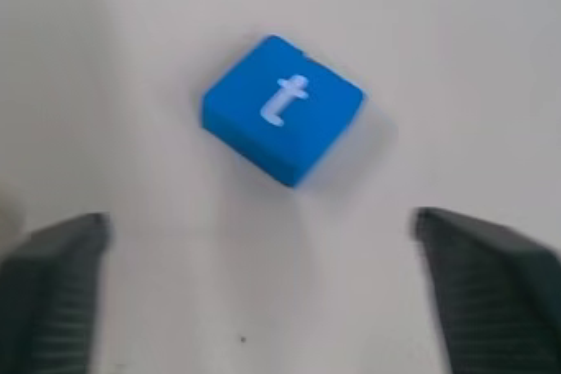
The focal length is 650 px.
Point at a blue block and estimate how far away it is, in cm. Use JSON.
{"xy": [279, 107], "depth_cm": 16.3}
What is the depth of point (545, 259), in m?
0.077
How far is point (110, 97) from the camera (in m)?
0.172
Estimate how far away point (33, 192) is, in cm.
15.5
